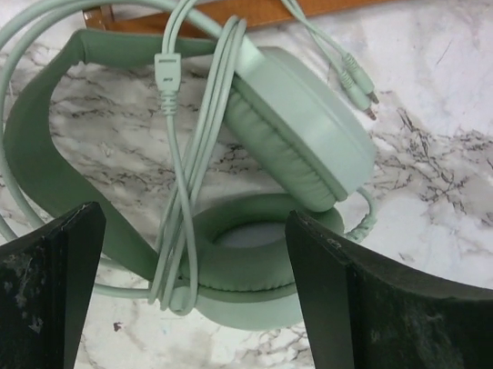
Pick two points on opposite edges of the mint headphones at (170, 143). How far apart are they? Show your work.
Actual span: about 16.8 cm
Endpoints: (170, 0), (170, 309)
Span in the image = 309 - 0 = 309 px
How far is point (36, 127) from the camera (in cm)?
21.4
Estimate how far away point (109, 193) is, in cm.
26.5
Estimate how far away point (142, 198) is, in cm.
26.6
